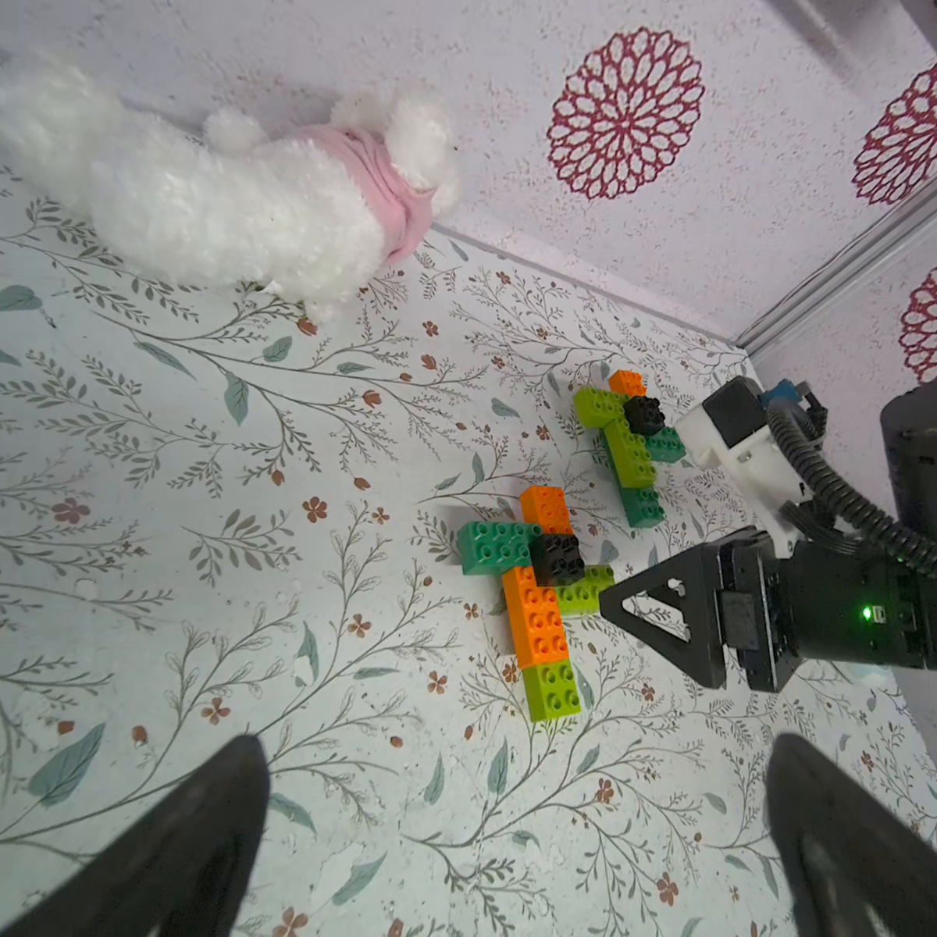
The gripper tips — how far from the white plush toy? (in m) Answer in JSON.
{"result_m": 0.331}
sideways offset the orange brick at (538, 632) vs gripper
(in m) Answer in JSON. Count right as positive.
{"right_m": 0.010}
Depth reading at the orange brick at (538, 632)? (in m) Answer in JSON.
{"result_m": 0.376}
